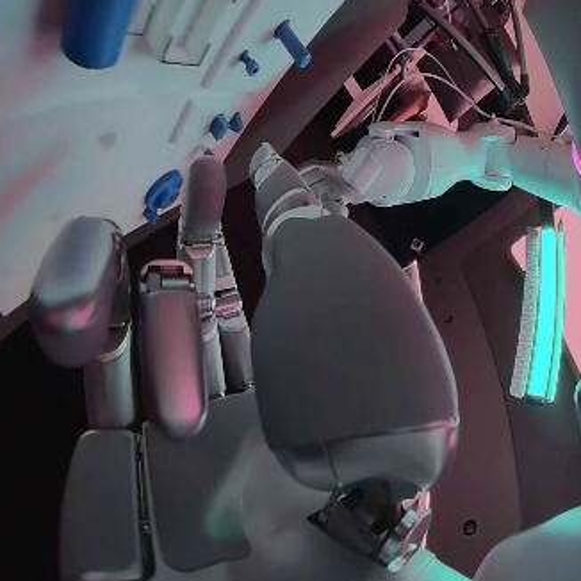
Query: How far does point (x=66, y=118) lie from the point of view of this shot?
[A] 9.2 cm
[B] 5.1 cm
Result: A
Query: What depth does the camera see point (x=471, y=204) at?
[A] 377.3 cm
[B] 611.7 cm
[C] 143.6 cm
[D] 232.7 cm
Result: D
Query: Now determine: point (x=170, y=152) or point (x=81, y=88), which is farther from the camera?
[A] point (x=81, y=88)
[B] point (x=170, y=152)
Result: B
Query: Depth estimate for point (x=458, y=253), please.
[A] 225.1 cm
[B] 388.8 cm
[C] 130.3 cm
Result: A
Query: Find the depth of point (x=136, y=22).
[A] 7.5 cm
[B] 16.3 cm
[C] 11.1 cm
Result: A
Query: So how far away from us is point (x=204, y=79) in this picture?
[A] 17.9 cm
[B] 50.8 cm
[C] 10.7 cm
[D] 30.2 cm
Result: A
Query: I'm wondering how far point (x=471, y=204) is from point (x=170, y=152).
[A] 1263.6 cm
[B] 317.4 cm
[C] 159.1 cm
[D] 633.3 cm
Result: B
